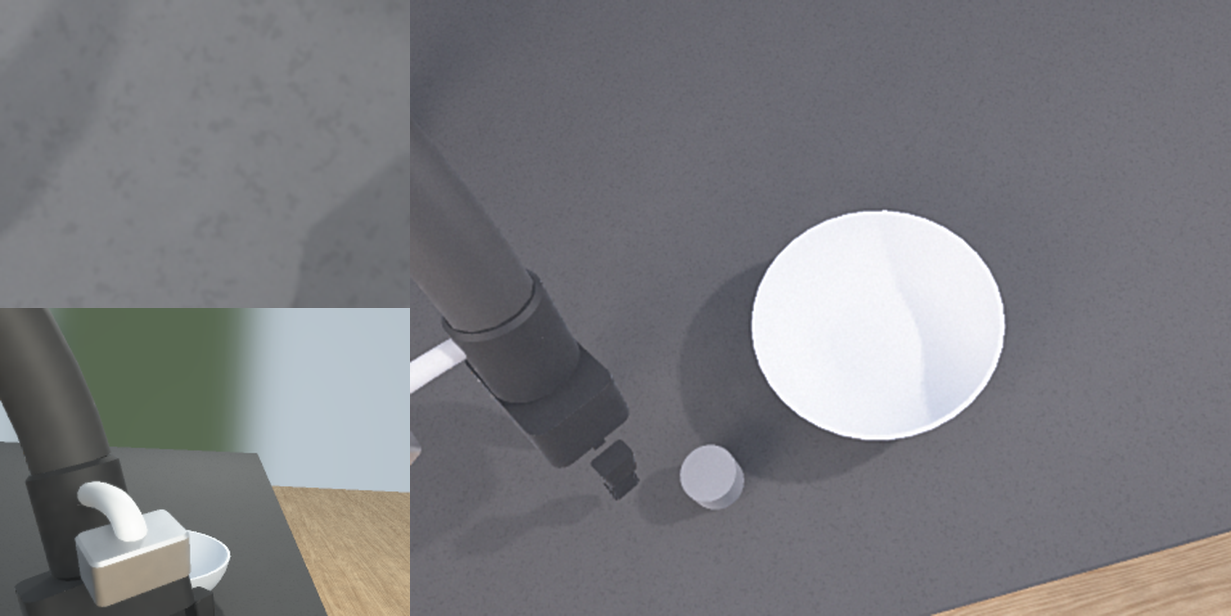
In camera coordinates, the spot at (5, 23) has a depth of 15 cm.
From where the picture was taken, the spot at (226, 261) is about 15 cm away.
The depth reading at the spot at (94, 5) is 15 cm.
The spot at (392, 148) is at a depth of 15 cm.
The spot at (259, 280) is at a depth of 15 cm.
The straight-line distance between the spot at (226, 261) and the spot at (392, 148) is 3 cm.
